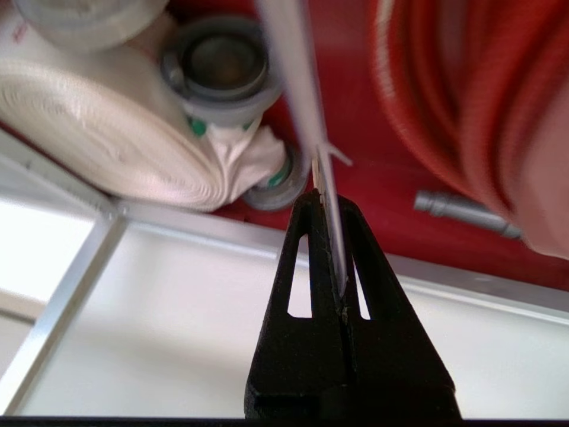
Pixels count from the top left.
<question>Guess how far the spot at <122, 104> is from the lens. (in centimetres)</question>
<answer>approximately 31.6 cm</answer>
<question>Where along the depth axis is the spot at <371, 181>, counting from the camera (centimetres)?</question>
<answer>approximately 55.6 cm</answer>
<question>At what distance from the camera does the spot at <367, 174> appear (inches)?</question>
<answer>approximately 22.1 in</answer>
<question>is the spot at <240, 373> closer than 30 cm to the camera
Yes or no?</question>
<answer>no</answer>
